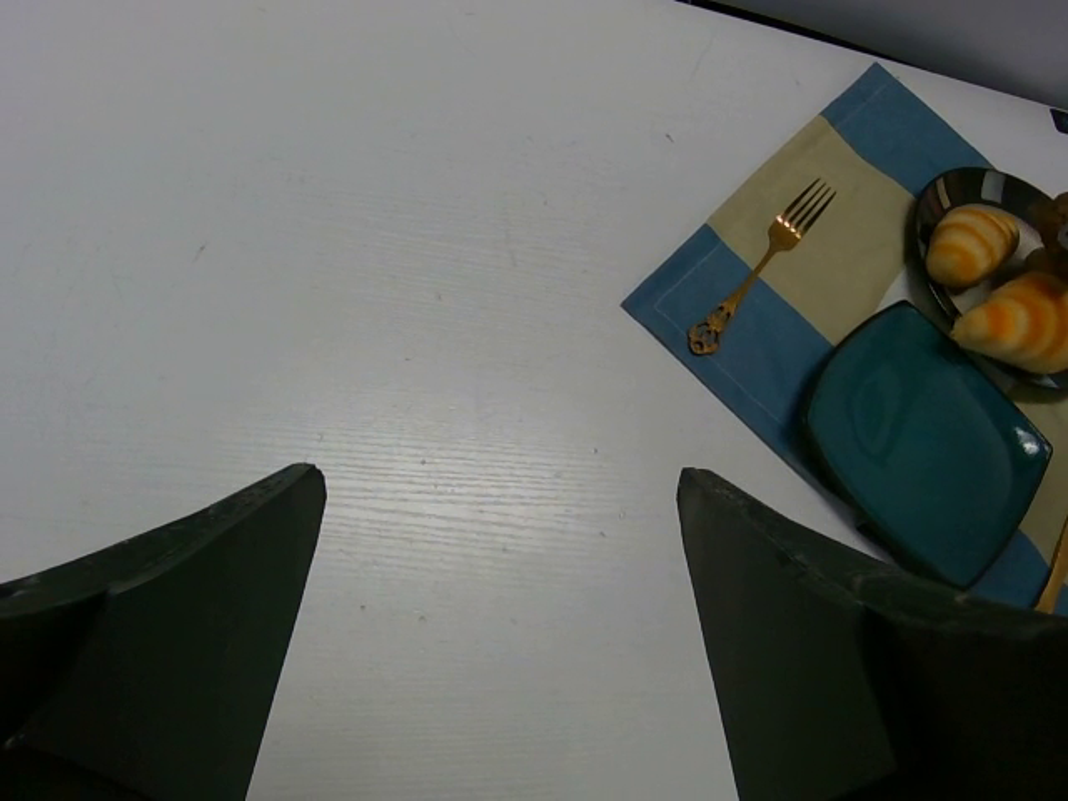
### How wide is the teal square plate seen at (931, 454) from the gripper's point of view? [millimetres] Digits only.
187

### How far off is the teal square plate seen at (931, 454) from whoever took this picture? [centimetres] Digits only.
49.2

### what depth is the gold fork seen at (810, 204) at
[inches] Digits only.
22.2

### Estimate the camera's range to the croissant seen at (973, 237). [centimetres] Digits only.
53.0

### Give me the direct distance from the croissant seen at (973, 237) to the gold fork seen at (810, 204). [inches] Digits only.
5.1

